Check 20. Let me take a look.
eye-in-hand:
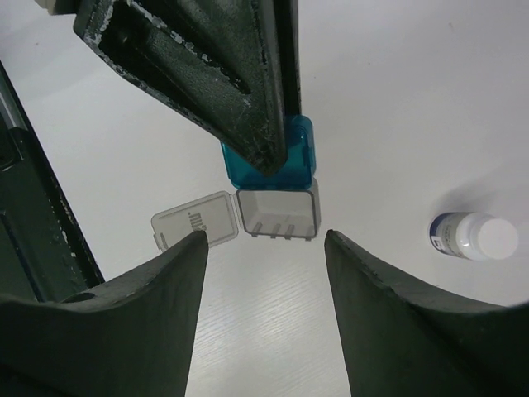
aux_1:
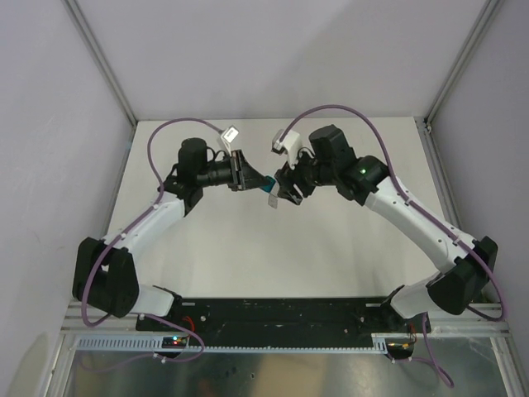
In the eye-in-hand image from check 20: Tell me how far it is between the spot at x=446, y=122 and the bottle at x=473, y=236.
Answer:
15.5 cm
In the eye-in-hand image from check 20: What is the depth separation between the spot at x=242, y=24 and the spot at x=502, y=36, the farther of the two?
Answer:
29.3 cm
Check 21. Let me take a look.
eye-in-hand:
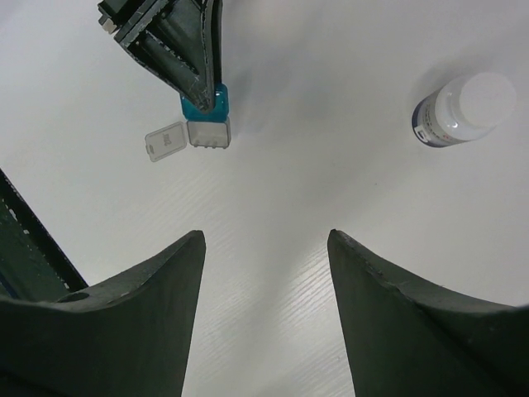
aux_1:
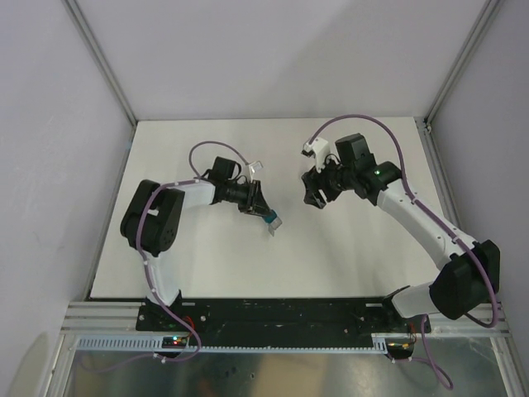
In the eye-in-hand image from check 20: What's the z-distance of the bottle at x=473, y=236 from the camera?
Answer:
30.8 cm
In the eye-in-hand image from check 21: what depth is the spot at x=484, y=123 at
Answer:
22.3 cm
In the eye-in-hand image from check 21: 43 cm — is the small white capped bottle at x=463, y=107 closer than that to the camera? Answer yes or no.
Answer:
Yes
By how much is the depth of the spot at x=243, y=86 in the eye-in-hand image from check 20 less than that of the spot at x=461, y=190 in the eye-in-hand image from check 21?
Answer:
19.1 cm
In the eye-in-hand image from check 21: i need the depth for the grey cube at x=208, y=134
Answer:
29.4 cm
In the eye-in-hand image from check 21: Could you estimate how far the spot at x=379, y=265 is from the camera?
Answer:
10.0 cm
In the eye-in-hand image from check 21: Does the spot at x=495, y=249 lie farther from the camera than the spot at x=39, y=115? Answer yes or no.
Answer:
No
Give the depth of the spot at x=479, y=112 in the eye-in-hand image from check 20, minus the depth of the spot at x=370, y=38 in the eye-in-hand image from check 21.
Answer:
8.2 cm
